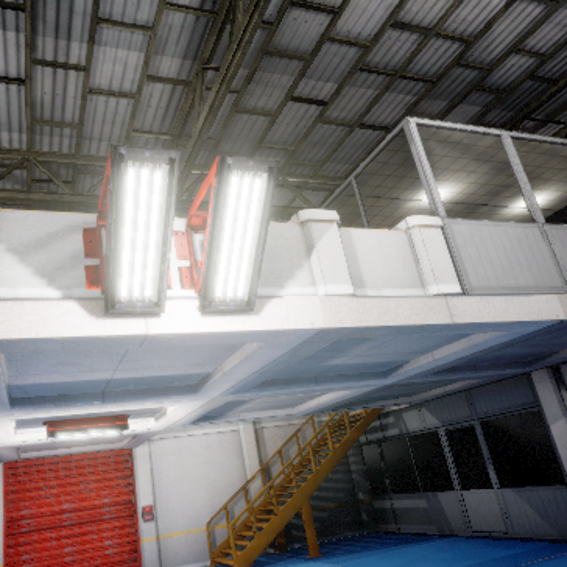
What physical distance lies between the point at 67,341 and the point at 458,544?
497 inches

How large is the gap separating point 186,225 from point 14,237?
184 centimetres

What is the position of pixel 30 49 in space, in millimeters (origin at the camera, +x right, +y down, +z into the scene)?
(-4023, -3700, 7547)

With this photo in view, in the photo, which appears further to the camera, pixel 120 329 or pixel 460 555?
pixel 460 555

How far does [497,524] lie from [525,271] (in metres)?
9.01

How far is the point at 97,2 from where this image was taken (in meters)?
7.18

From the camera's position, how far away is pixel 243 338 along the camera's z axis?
5682 millimetres

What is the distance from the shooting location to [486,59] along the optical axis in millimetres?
10515

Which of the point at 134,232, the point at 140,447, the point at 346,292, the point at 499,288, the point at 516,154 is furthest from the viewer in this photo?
the point at 140,447

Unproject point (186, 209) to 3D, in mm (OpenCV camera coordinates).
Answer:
(-2191, -1605, 10810)

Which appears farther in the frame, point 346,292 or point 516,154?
point 516,154

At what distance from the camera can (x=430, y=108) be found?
11.5 meters

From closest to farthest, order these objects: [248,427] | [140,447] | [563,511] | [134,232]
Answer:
[134,232] → [563,511] → [140,447] → [248,427]

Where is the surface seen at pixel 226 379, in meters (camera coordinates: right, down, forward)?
(-0.92, 1.50, 7.66)

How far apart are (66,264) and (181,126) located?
5813 millimetres

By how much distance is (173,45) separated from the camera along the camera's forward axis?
8304 millimetres

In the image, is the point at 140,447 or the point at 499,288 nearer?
the point at 499,288

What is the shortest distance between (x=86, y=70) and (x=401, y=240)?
5.85 meters

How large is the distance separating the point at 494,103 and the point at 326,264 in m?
7.71

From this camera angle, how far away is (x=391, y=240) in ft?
23.3

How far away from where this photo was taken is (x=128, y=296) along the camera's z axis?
4.75 m

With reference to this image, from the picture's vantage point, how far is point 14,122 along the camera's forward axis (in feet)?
29.1

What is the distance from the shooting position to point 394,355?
358 inches
